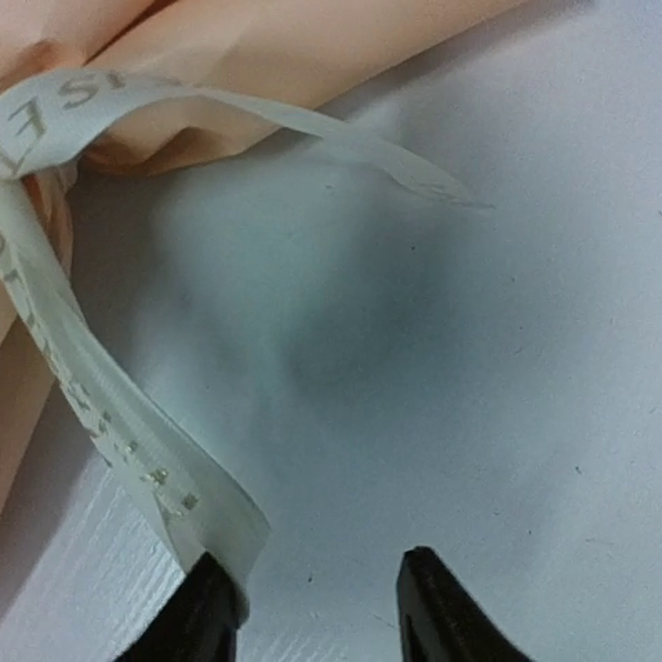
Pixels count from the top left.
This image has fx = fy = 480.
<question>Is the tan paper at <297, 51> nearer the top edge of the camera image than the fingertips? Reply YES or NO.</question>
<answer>YES</answer>
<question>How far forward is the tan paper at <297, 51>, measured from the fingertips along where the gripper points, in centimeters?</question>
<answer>5 cm</answer>
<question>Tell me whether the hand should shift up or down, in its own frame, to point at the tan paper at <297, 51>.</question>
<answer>up</answer>
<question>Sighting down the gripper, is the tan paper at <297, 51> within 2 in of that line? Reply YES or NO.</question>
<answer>NO</answer>
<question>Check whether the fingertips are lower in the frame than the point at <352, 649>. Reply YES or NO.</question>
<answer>NO</answer>
